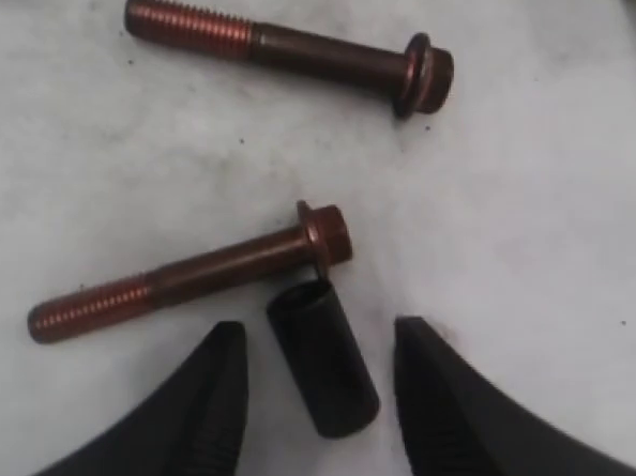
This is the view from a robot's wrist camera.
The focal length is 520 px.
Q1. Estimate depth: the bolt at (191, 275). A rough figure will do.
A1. 0.12 meters, roughly.

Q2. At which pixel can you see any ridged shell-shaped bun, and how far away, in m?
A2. The camera can't see the ridged shell-shaped bun from here.

